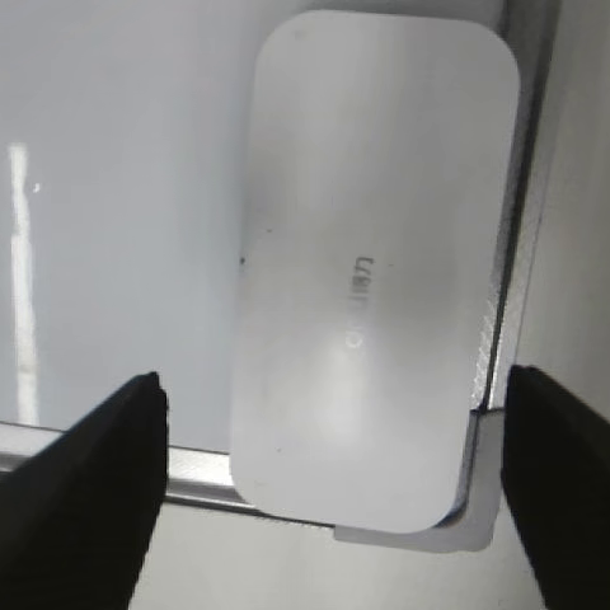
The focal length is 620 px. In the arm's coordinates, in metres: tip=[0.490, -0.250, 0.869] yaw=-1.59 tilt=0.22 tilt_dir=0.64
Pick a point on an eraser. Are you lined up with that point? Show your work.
Eraser: at (375, 267)
Spot straight below the gripper: (353, 331)
Offset right in the picture ~ 0.006 m
Offset up in the picture ~ 0.017 m
Picture right, in the arm's axes = (cos(yaw), sin(yaw)) = (cos(-1.59), sin(-1.59)) = (-0.019, -1.000)
Picture up, in the arm's axes = (-sin(yaw), cos(yaw)) = (1.000, -0.019)
Move = offset right * picture right + offset up * picture up = 0.006 * (-0.019, -1.000) + 0.017 * (1.000, -0.019) = (0.017, -0.006) m
New position = tip + move = (0.490, -0.250) + (0.017, -0.006) = (0.507, -0.256) m
Distance to move = sqrt(0.017**2 + (-0.006)**2) = 0.018 m
Lined up (within 0.02 m)? 0.018 < 0.02, so yes
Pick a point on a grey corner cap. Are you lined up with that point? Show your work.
Grey corner cap: at (477, 521)
Spot straight below the gripper: (353, 331)
Offset right in the picture ~ 0.037 m
Offset up in the picture ~ -0.062 m
Picture right, in the arm's axes = (cos(yaw), sin(yaw)) = (cos(-1.59), sin(-1.59)) = (-0.019, -1.000)
Picture up, in the arm's axes = (-sin(yaw), cos(yaw)) = (1.000, -0.019)
Move = offset right * picture right + offset up * picture up = 0.037 * (-0.019, -1.000) + (-0.062) * (1.000, -0.019) = (-0.063, -0.036) m
New position = tip + move = (0.490, -0.250) + (-0.063, -0.036) = (0.427, -0.286) m
Distance to move = sqrt((-0.063)**2 + (-0.036)**2) = 0.073 m
Lined up (within 0.02 m)? 0.073 >= 0.02, so no
